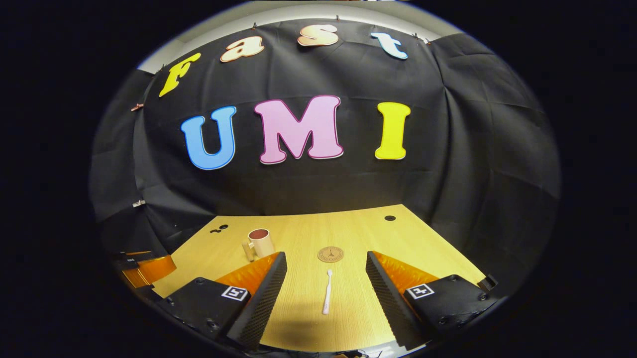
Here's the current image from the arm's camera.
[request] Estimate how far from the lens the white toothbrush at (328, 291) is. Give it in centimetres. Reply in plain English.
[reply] Along the camera's viewing axis, the white toothbrush at (328, 291) is 33.4 centimetres out.
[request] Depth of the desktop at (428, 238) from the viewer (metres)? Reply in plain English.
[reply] The camera is separated from the desktop at (428, 238) by 0.486 metres.
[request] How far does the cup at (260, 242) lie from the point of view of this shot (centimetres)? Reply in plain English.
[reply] Measured from the camera, the cup at (260, 242) is 45.8 centimetres away.
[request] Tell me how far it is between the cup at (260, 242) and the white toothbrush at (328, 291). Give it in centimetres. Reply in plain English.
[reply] The estimated distance from the white toothbrush at (328, 291) to the cup at (260, 242) is 27.2 centimetres.
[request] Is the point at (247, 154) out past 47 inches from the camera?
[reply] no
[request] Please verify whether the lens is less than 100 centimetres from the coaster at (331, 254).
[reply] yes
